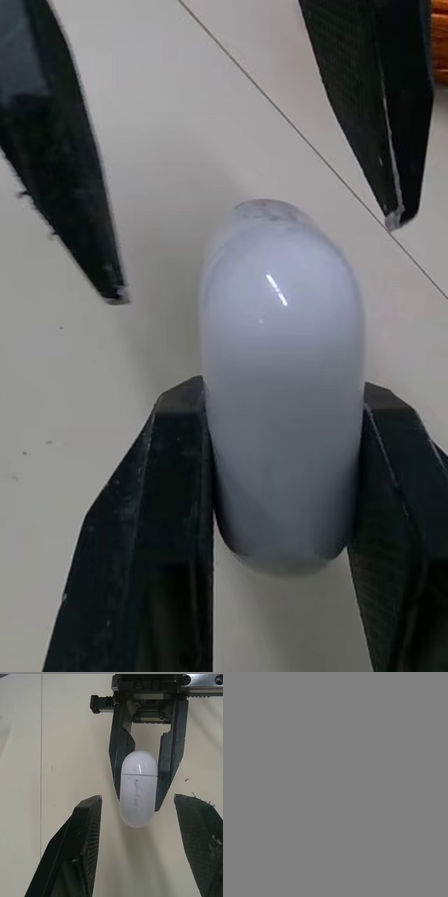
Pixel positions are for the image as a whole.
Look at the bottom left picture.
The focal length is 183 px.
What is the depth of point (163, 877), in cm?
20.3
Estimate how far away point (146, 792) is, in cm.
9.4
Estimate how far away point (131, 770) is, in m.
0.097
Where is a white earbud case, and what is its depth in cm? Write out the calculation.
Position in the image: (137, 788)
Edges: (136, 827), (140, 750)
Apparent size = √((140 - 136)² + (827 - 750)²) = 77 px
Physical size ≈ 4.3 cm
Depth = focal length × physical size / apparent size = 183 × 4.3 / 77 = 10.2 cm
